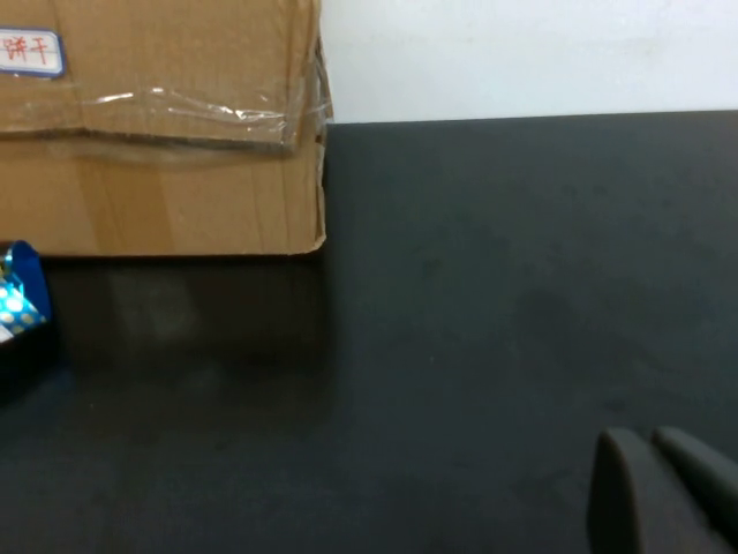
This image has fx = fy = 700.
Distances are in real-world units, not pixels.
The straight-line distance between pixel (x=273, y=170) and pixel (x=577, y=58) is 0.341 meters.
The range from the camera to pixel (x=516, y=171) is 0.554 meters.
Pixel (x=102, y=391) lies at roughly 0.369 meters from the camera.
Ranking pixel (x=441, y=533) and pixel (x=577, y=58) by depth, the farther comes out as pixel (x=577, y=58).
Seen from the camera, of pixel (x=430, y=83) and pixel (x=93, y=211) the further one is pixel (x=430, y=83).
The estimated depth of pixel (x=273, y=170) from the camera is 0.419 meters.
